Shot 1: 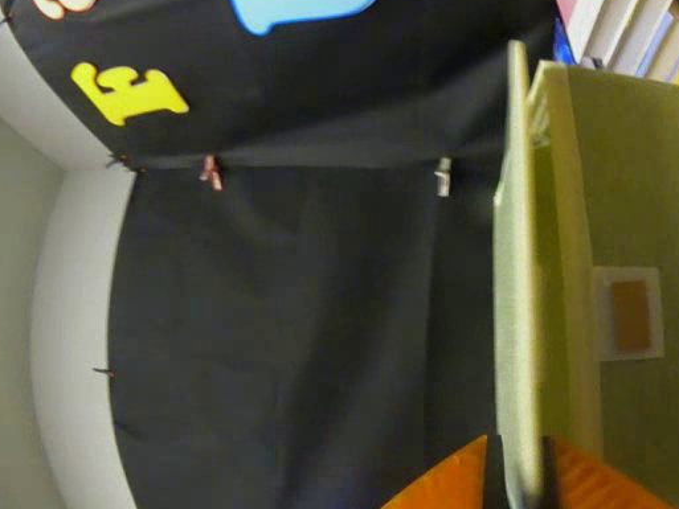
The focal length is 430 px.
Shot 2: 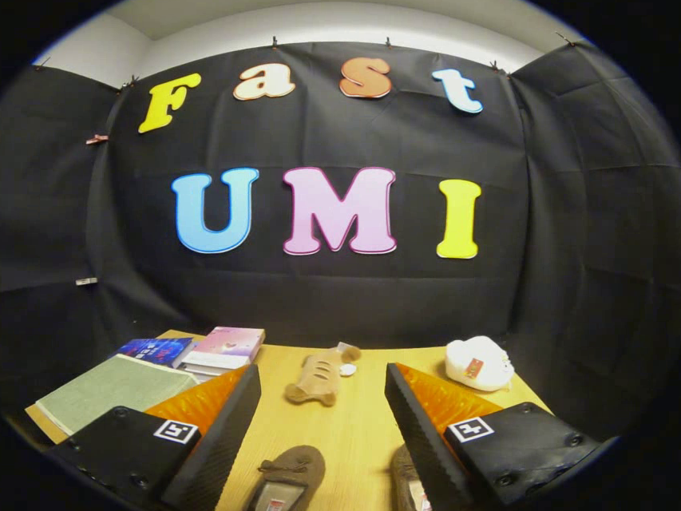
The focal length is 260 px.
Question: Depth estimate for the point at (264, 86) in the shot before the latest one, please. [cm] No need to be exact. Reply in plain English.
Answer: The camera is separated from the point at (264, 86) in the shot before the latest one by 94 cm.

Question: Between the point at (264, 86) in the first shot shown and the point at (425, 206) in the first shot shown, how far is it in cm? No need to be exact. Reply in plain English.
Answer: The straight-line distance between the point at (425, 206) in the first shot shown and the point at (264, 86) in the first shot shown is 52 cm.

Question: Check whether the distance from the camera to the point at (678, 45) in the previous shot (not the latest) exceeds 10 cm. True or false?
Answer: True.

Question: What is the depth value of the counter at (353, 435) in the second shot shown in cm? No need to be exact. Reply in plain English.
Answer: Relative to the camera, the counter at (353, 435) in the second shot shown sits at a depth of 38 cm.

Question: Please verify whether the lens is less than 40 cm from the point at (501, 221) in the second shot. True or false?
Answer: False.

